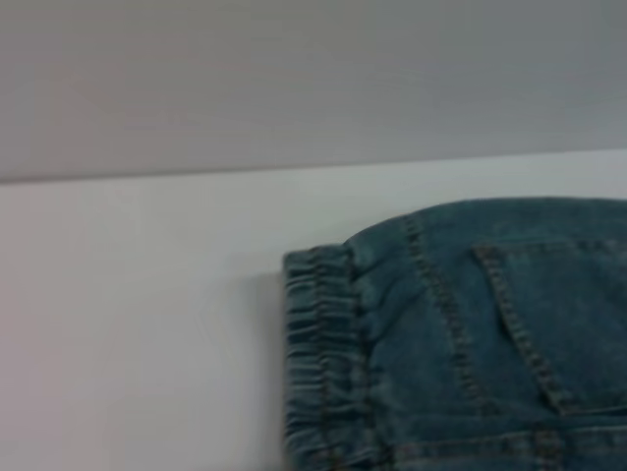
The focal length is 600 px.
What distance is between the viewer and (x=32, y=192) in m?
0.41

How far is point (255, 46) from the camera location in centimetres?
37.5

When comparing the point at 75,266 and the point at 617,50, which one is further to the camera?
the point at 617,50

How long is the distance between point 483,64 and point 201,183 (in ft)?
0.70

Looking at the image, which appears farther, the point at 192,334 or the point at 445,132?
the point at 445,132

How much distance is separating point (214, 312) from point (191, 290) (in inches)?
0.88

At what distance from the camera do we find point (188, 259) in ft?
1.25

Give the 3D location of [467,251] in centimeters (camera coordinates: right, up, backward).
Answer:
(9.9, -1.0, -38.6)

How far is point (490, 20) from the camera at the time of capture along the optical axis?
397 millimetres

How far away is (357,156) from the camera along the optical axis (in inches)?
18.07

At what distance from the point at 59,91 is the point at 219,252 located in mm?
138

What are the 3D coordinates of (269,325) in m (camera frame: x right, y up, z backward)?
(-0.026, -0.053, -0.348)

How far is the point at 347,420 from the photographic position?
0.987 feet

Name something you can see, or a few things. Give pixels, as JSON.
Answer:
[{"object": "gathered band", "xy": [319, 364]}]

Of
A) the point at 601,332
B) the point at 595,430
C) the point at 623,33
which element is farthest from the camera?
the point at 623,33

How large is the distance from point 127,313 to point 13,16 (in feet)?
0.58

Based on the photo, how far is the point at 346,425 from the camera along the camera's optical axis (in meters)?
0.30

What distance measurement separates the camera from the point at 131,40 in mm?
356
